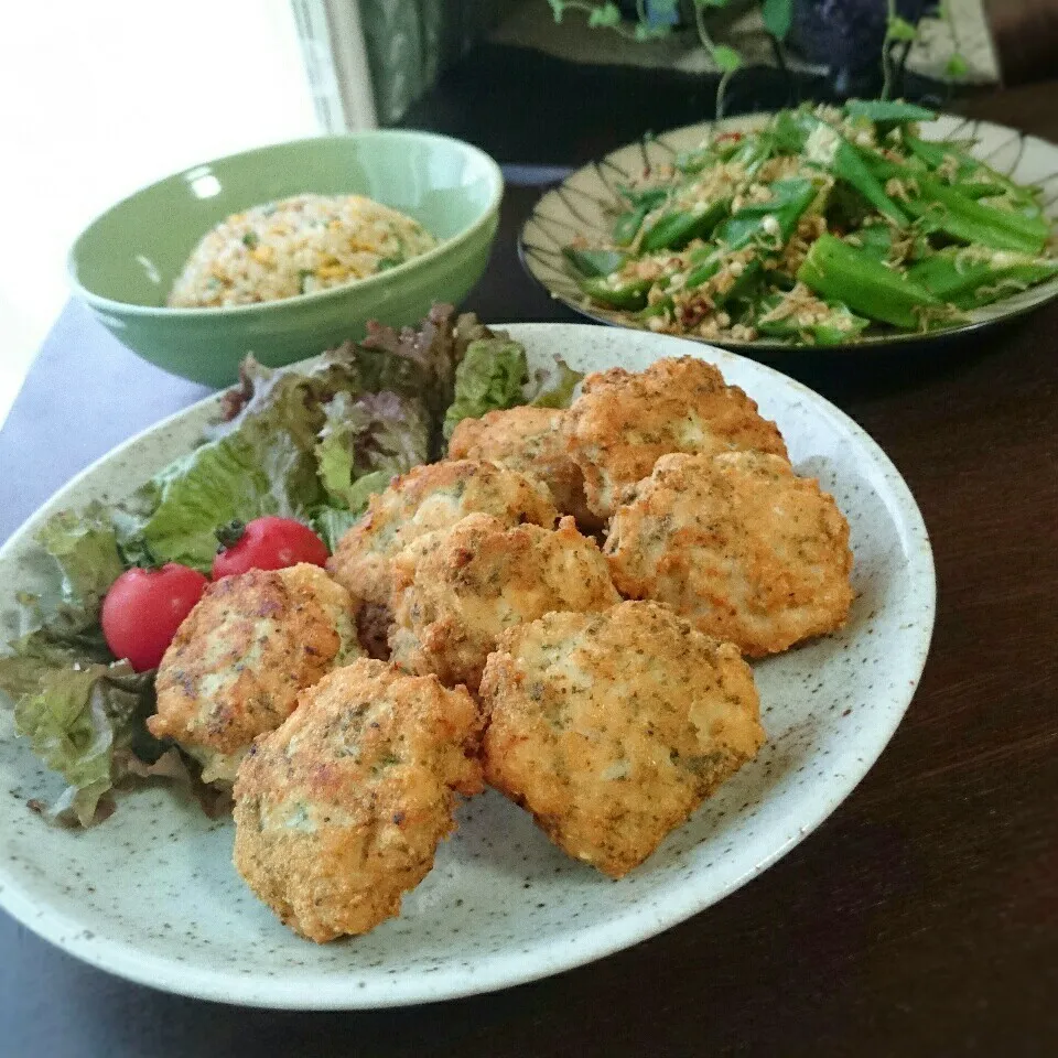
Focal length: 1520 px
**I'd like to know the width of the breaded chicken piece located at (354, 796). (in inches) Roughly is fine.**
2 inches

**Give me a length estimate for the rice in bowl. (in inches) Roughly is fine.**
4 inches

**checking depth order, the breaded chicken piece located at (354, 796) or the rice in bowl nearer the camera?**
the breaded chicken piece

